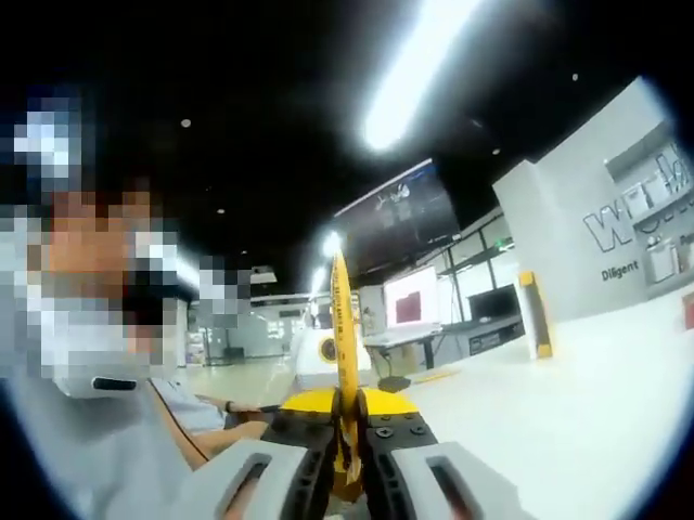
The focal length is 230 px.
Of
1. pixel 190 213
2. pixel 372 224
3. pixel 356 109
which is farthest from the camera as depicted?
pixel 190 213

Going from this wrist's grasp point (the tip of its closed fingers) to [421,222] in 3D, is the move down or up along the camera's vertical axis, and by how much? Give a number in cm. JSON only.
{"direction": "up", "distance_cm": 27.8}

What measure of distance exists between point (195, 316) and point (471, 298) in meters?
5.888

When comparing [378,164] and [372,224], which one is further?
[378,164]

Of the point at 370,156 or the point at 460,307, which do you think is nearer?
the point at 370,156

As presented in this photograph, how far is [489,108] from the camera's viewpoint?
1528 mm

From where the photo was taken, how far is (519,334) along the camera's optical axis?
7.044 ft

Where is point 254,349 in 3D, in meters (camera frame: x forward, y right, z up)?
(4.562, -2.087, -1.515)

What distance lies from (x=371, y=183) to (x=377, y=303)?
118.22 inches

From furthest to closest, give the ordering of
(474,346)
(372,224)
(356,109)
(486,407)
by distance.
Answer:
(474,346) → (356,109) → (372,224) → (486,407)

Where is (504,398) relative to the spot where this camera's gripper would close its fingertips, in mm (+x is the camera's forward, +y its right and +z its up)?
(179, 272, -160)

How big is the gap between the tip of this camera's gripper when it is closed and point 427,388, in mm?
462

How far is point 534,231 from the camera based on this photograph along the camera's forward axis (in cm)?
207.6

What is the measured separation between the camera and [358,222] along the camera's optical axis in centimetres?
107.8

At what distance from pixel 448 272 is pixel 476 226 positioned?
126.9cm

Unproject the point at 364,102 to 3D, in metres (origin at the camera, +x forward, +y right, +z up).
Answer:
(1.568, 0.135, 1.573)

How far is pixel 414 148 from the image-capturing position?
7.155ft

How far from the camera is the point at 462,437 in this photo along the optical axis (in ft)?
0.767

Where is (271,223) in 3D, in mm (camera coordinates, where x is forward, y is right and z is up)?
(3228, -1168, 850)

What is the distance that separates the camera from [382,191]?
97.1cm

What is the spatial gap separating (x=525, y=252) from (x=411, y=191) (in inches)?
94.70

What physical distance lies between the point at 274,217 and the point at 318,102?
1867 mm

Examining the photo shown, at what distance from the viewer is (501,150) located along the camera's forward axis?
2075 mm

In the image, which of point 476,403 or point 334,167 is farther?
point 334,167

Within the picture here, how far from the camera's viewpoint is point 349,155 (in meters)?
2.211

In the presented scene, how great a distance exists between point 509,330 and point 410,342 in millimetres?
2230

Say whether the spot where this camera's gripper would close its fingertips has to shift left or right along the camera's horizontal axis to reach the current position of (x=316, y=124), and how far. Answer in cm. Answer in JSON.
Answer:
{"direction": "left", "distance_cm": 32.1}
